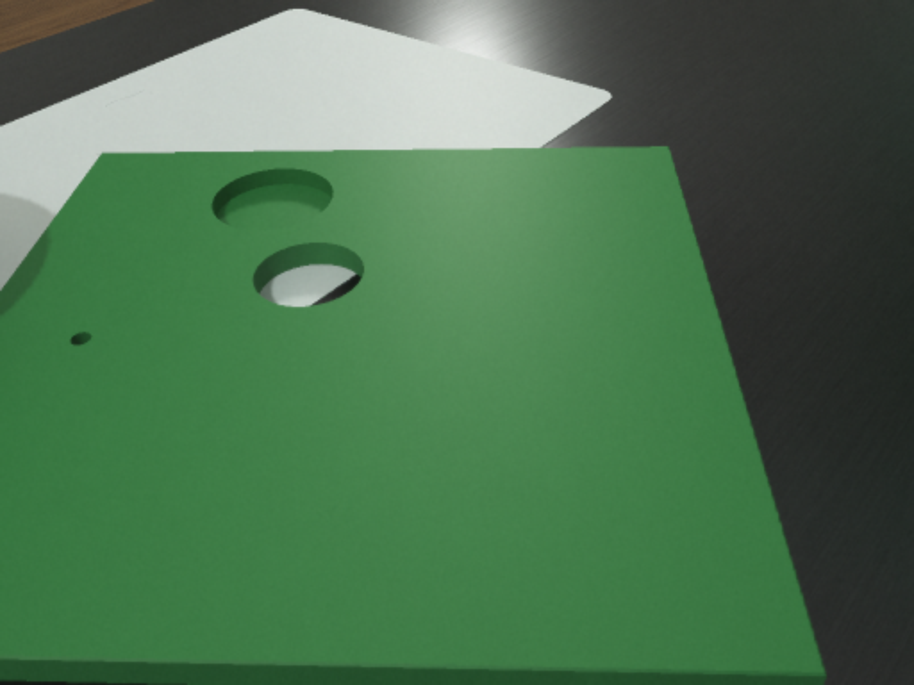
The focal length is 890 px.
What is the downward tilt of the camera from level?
About 40°.
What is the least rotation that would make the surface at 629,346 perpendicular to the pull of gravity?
About 0°.
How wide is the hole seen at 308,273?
About 34 millimeters.
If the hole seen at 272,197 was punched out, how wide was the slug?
About 42 millimeters.
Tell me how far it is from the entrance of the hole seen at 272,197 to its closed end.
About 6 millimeters.
